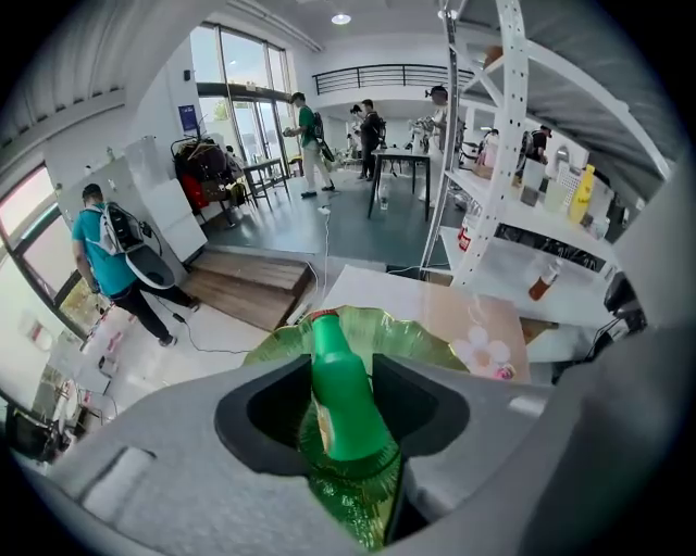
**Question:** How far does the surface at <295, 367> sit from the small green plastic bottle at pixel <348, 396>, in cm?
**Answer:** 3.7

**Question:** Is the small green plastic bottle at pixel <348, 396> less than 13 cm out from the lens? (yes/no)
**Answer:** yes

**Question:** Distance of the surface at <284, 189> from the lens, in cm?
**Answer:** 331.8

